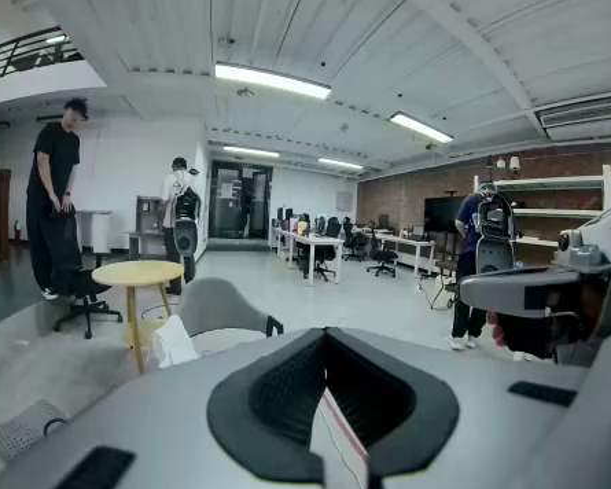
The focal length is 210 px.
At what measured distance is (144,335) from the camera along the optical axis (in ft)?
3.840

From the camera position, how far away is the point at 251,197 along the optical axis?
5.430m

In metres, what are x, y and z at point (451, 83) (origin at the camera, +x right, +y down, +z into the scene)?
(1.722, -1.909, 1.701)

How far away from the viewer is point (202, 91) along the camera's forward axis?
2.195 m

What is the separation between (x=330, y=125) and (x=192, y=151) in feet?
8.436

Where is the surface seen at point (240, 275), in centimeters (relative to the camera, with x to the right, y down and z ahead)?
(-114.9, 55.9, 364.0)

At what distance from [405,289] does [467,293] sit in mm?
3617

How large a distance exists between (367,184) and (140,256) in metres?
5.460

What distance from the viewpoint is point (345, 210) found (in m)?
5.557

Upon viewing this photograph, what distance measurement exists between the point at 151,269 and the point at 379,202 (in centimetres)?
516.7

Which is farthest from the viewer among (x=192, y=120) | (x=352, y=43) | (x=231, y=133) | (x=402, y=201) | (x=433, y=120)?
(x=402, y=201)

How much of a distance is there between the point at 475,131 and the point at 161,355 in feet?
15.137

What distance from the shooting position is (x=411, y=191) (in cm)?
468.0

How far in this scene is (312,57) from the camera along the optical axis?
5.657ft

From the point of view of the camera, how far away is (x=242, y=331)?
6.320 feet

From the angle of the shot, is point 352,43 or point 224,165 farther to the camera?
point 224,165

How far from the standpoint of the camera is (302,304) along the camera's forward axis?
2.669 metres

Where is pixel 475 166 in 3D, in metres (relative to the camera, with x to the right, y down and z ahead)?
(3.376, -1.497, 3.180)

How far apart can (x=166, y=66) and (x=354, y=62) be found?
90.82 inches

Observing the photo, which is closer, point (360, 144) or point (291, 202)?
point (360, 144)

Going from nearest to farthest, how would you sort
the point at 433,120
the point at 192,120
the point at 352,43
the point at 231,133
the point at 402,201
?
the point at 352,43
the point at 433,120
the point at 192,120
the point at 231,133
the point at 402,201

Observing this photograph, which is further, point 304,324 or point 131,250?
point 131,250

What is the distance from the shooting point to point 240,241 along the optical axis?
5459mm
